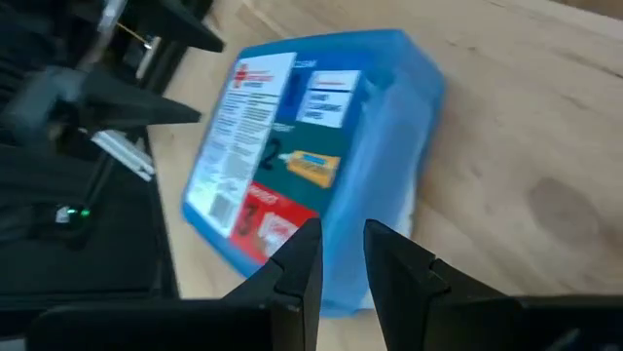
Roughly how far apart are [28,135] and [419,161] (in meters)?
0.213

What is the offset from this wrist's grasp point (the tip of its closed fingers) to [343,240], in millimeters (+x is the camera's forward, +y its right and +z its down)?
(21, 0, 8)

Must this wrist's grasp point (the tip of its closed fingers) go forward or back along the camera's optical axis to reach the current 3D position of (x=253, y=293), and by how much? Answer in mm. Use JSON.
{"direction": "back", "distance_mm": 50}

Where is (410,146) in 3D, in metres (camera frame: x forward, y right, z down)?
(0.140, 0.042, -0.013)

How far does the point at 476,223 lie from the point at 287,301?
10.5 cm

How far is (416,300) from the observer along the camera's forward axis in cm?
6.4

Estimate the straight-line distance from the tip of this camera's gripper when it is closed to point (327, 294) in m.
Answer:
0.039

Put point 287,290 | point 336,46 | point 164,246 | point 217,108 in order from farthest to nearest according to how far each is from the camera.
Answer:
point 164,246 → point 217,108 → point 336,46 → point 287,290

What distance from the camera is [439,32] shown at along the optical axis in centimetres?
16.7

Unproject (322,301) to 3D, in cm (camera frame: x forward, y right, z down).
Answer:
(13.2, 0.2, 5.2)

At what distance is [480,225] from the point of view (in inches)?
5.16

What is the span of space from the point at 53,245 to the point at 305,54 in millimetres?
586

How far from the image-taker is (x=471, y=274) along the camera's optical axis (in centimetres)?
12.9

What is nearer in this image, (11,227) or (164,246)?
(164,246)

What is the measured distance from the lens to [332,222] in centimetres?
13.0

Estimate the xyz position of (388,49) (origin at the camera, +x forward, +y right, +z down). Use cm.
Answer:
(13.3, 3.0, -5.4)

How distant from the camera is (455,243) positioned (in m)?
0.136

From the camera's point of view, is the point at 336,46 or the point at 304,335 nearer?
the point at 304,335

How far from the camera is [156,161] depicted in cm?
41.5

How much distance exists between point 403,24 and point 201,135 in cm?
23.8

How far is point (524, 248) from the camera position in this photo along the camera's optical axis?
0.119 meters

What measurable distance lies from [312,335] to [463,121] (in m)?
0.118

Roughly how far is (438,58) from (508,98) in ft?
0.146

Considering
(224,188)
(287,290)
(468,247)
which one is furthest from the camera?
(224,188)

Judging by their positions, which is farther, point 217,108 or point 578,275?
point 217,108

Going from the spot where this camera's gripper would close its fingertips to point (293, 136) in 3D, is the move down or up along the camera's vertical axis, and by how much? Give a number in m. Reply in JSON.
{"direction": "up", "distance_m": 0.039}

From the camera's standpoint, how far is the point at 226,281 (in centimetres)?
24.3
